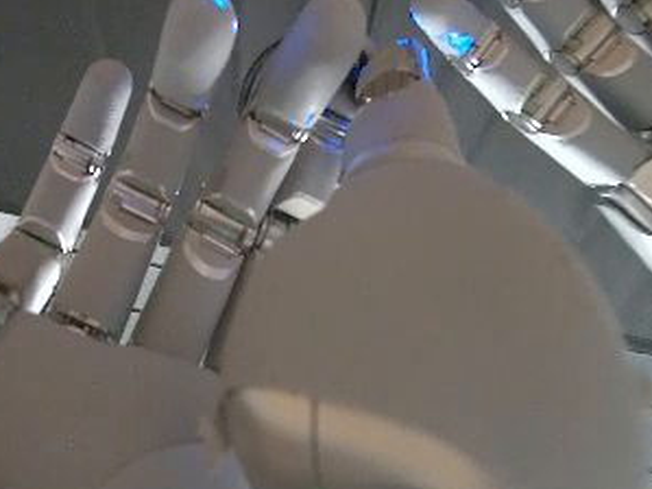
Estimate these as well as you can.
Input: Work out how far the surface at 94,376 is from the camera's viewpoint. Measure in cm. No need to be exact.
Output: Roughly 6 centimeters.
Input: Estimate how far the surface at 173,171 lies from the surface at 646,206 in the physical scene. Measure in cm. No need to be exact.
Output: Approximately 18 centimeters.
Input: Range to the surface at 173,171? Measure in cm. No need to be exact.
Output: About 12 centimeters.
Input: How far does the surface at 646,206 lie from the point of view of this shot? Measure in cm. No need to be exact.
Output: Approximately 21 centimeters.
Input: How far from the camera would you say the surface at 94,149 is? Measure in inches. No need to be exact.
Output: It's 5 inches away.
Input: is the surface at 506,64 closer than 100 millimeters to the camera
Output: No
